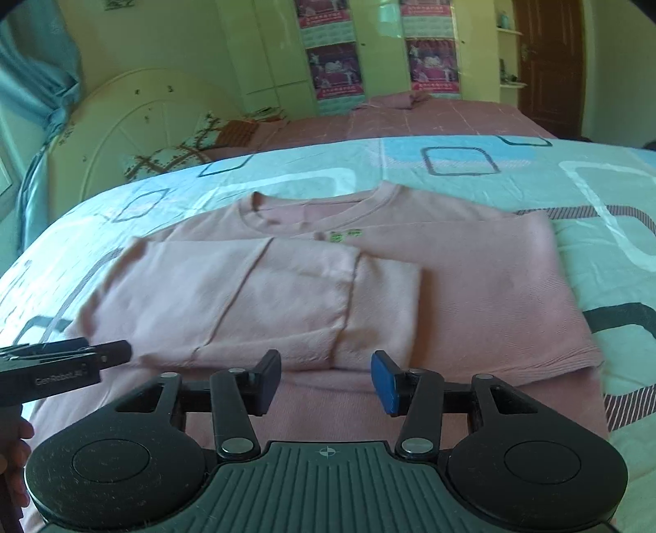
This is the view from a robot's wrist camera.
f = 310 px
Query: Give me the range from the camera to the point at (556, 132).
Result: It's 2.141m away.
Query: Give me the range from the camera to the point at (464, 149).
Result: It's 0.408m away.
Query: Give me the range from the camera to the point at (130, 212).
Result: It's 0.485m away.
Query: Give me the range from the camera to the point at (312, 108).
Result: It's 2.138m away.
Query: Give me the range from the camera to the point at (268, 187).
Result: It's 0.417m away.
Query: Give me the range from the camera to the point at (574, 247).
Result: It's 0.229m away.
